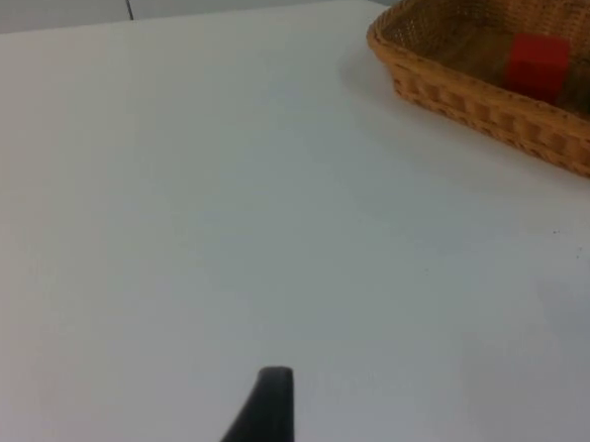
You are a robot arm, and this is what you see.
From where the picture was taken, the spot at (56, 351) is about 44.5cm away.
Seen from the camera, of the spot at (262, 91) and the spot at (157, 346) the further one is the spot at (262, 91).
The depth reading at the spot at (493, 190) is 54.1cm.
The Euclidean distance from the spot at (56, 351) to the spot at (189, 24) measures 43.0cm.
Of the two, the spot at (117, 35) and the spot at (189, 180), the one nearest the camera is the spot at (189, 180).
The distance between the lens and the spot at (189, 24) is 72.7cm.
